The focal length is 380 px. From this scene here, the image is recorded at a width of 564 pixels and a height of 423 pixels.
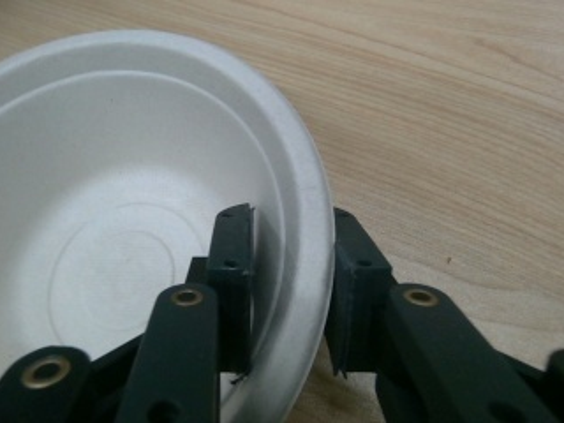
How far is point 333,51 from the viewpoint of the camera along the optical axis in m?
0.17

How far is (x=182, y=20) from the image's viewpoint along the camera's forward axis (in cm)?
18.7

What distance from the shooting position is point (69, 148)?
5.17 inches

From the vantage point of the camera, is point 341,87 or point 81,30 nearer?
point 341,87

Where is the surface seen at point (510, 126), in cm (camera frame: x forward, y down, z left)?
(14.7, -3.1, -8.3)

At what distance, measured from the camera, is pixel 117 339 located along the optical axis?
0.384 ft

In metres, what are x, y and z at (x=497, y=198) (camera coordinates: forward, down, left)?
(0.135, -0.004, -0.072)

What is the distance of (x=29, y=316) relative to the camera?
0.12 meters

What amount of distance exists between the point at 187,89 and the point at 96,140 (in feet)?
0.14

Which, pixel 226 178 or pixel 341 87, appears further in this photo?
pixel 341 87

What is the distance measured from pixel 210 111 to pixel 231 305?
0.07 m

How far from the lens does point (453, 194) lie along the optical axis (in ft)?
0.45

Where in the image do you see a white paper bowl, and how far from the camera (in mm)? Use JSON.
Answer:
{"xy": [96, 219], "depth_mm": 138}

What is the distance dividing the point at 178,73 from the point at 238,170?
0.118 feet

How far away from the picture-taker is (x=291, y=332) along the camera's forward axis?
6.9 centimetres

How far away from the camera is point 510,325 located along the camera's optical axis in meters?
0.12

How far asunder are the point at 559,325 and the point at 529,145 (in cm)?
6.2

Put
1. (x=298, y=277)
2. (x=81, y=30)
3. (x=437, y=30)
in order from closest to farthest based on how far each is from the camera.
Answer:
(x=298, y=277)
(x=437, y=30)
(x=81, y=30)
